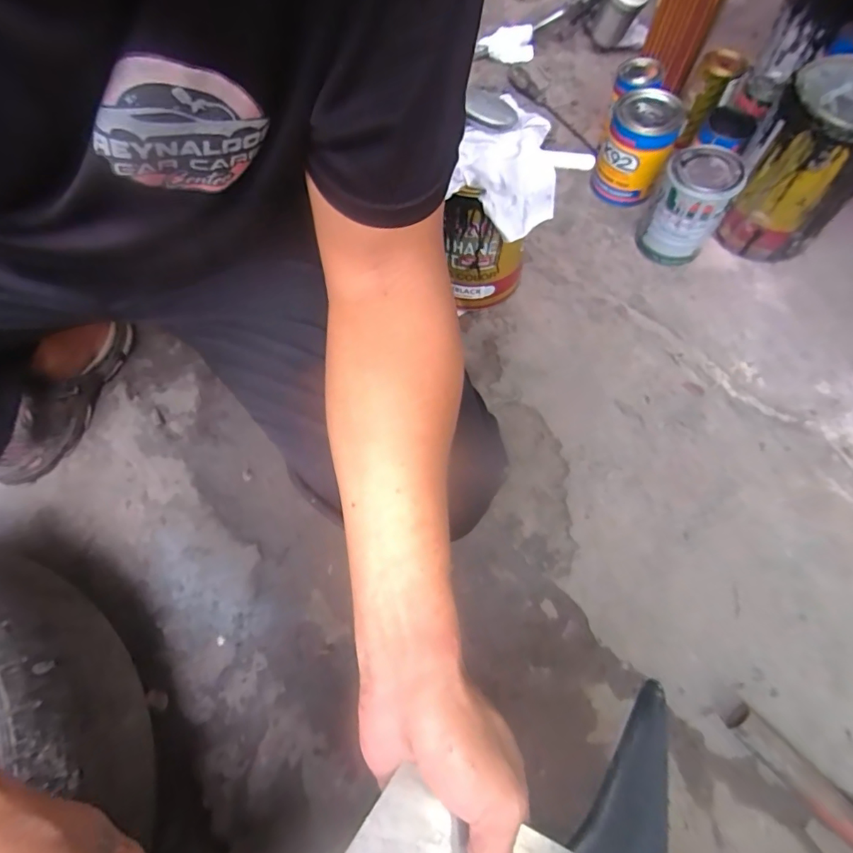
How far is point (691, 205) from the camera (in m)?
0.665
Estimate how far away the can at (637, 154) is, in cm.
76.0
